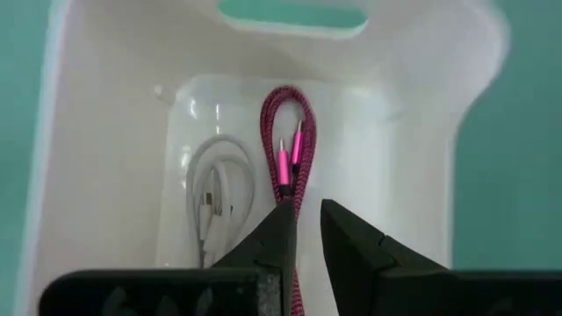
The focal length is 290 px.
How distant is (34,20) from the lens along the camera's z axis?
13.1cm

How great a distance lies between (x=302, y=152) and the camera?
148 millimetres

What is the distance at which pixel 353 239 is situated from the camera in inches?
2.85

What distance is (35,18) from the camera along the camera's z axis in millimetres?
131

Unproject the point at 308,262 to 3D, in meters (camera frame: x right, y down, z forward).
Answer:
(0.013, 0.051, 0.144)

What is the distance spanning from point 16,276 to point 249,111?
0.13 meters

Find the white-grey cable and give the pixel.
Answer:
[219, 193]

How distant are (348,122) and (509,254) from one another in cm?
10.5

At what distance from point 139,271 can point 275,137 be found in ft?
0.39

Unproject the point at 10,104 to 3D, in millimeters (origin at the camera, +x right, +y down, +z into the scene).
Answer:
(-123, -25, 127)

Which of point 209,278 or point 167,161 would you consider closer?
point 209,278

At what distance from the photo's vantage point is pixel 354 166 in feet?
0.49

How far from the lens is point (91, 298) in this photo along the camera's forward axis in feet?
0.12

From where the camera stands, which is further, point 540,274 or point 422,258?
point 422,258

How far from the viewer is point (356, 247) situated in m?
0.07

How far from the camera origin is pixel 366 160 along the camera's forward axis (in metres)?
0.15

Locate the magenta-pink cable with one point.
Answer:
[287, 132]

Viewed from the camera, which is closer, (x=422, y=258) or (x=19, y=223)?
(x=422, y=258)

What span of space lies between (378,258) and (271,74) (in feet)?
0.37
